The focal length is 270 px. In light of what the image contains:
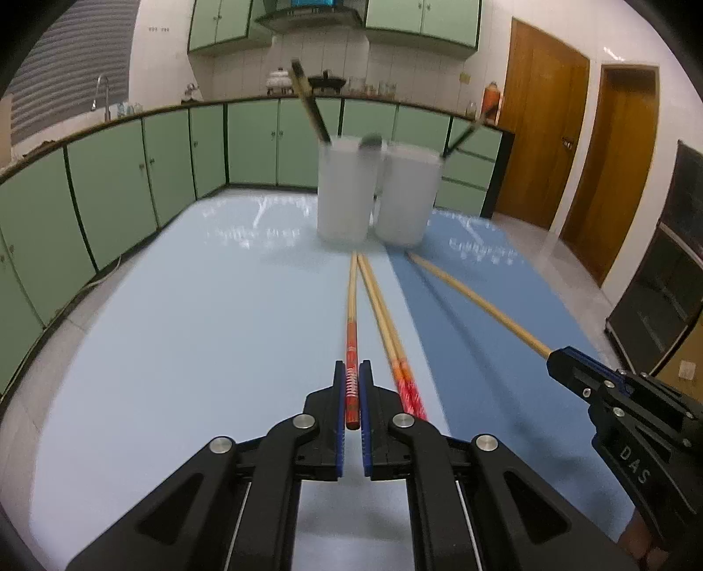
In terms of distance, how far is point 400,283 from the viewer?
282 mm

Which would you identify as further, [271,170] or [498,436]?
[271,170]

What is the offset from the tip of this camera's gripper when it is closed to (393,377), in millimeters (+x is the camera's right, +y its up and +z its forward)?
(31, -23, 60)

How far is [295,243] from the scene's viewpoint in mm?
322

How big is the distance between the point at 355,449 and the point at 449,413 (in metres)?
0.071

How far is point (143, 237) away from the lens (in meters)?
1.177

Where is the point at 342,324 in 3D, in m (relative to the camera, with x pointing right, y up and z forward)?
(-0.008, -0.022, 0.227)

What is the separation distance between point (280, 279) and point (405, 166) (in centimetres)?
18.5

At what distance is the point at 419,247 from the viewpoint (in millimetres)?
349

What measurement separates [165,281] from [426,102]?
2367 mm

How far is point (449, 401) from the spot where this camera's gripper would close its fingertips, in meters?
0.094

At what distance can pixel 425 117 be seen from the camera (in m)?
1.436

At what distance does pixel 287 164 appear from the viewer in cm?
181.9

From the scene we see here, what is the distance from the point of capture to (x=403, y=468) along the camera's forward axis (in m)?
0.062

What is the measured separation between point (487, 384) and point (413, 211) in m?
0.219

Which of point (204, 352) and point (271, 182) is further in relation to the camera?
point (271, 182)

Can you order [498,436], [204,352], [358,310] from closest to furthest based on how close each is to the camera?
[498,436], [204,352], [358,310]

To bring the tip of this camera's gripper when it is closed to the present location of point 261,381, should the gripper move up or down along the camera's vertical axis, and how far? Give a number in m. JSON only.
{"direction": "down", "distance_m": 0.023}

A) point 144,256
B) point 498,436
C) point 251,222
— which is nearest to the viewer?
point 498,436

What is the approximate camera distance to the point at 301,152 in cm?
174.5

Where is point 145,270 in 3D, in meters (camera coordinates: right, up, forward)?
(-0.250, 0.034, 0.254)

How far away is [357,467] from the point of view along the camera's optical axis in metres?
0.137

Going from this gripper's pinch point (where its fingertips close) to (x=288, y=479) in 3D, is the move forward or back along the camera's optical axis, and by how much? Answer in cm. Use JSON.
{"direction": "back", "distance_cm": 8.2}

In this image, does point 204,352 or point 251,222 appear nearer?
point 204,352

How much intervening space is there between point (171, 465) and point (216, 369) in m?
0.081

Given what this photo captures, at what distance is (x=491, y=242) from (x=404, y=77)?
214.5 centimetres

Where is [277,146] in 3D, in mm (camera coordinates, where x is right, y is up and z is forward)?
(-554, 1139, 1732)
